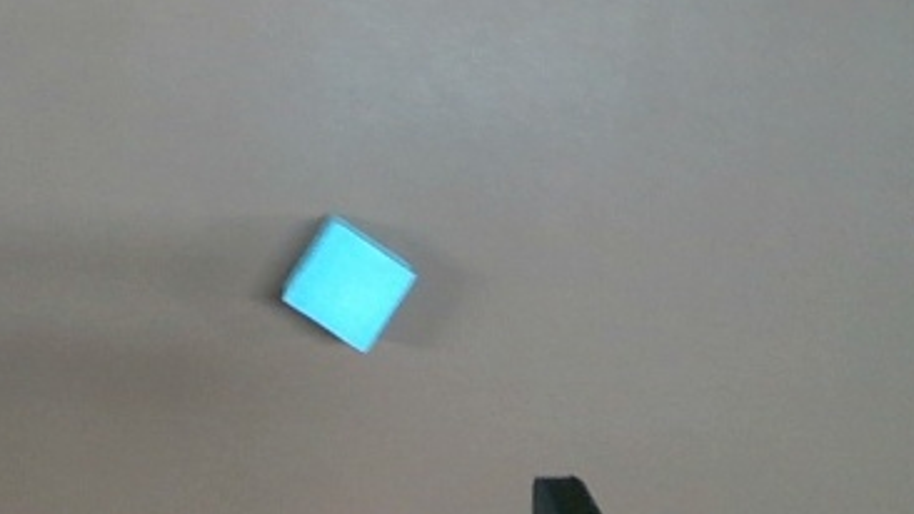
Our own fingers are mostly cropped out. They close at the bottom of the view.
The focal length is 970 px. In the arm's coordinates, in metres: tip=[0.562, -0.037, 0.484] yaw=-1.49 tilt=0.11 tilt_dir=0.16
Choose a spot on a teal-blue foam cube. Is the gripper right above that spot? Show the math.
Teal-blue foam cube: pixel (350, 280)
Going straight down, the gripper lands at: (299, 221)
Gap right in the image: about 0.032 m
Gap up in the image: about -0.032 m
Image right, in the arm's axes = (cos(yaw), sin(yaw)) = (cos(-1.49), sin(-1.49)) = (0.081, -0.997)
Image up, in the arm's axes = (-sin(yaw), cos(yaw)) = (0.997, 0.081)
Move = gap right * image right + gap up * image up = 0.032 * (0.081, -0.997) + (-0.032) * (0.997, 0.081) = (-0.029, -0.034) m
Target = tip + move = (0.562, -0.037) + (-0.029, -0.034) = (0.533, -0.071) m
Length of the move = sqrt((-0.029)^2 + (-0.034)^2) = 0.045 m
Lined up (within 0.02 m)? 0.045 >= 0.02, so no
